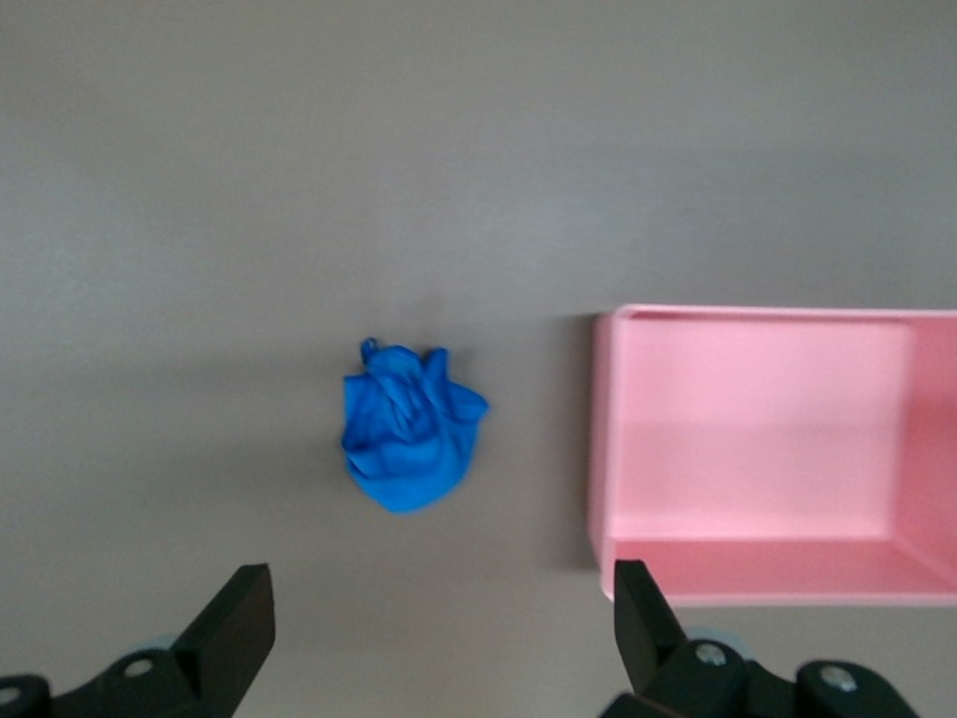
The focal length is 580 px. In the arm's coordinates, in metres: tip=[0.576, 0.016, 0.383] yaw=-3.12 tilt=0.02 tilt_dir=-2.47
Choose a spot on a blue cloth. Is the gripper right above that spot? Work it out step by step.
Blue cloth: pixel (410, 433)
Going straight down, the gripper lands at: (461, 383)
Error right in the picture: about -0.045 m
Error up in the picture: about -0.038 m
Picture right, in the arm's axes = (cos(yaw), sin(yaw)) = (cos(-3.12), sin(-3.12)) = (-1.000, -0.022)
Picture up, in the arm's axes = (-sin(yaw), cos(yaw)) = (0.022, -1.000)
Move = error right * picture right + error up * picture up = -0.045 * (-1.000, -0.022) + (-0.038) * (0.022, -1.000) = (0.044, 0.039) m
Goal = tip + move = (0.576, 0.016) + (0.044, 0.039) = (0.620, 0.055) m
Length of the move = sqrt(0.044^2 + 0.039^2) = 0.059 m
Lined up (within 0.02 m)? 0.059 >= 0.02, so no
